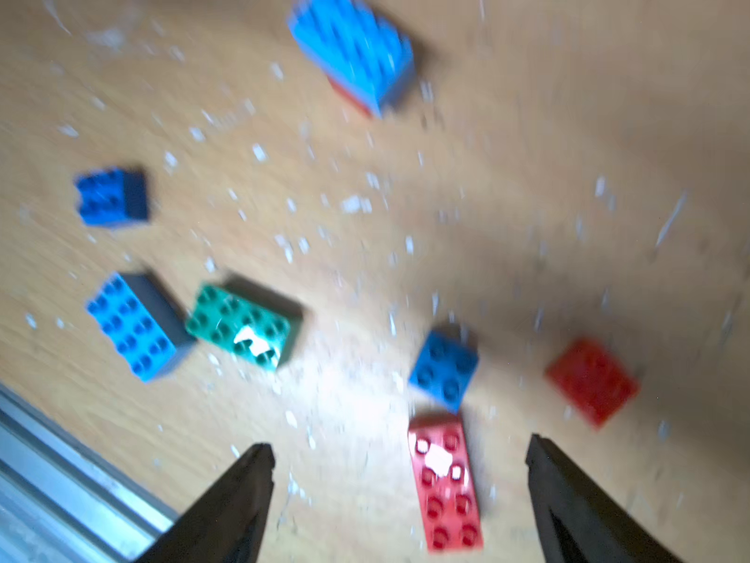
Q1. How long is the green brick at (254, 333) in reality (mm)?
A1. 65

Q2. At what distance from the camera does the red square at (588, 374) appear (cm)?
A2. 16.7

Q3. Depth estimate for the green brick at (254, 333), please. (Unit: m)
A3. 0.191

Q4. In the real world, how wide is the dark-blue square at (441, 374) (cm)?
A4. 3.1

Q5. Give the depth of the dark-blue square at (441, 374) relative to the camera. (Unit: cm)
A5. 17.7

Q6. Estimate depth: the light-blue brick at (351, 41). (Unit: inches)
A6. 6.6

